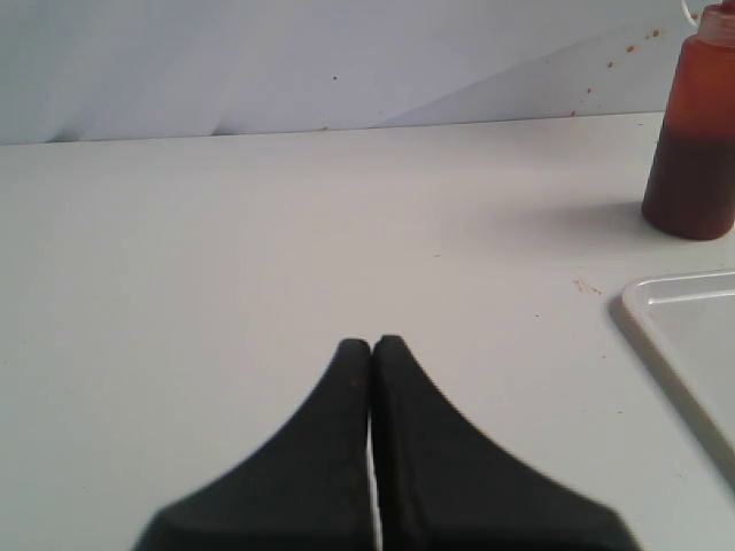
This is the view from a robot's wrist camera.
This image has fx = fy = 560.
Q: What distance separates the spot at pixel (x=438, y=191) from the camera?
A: 54.1cm
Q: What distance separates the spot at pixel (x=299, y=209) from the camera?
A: 52.4cm
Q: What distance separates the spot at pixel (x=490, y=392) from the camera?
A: 33.3cm
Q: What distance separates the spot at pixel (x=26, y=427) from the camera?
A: 33.1cm
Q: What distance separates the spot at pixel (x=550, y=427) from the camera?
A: 31.1cm
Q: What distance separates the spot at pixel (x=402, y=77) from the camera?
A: 64.6cm
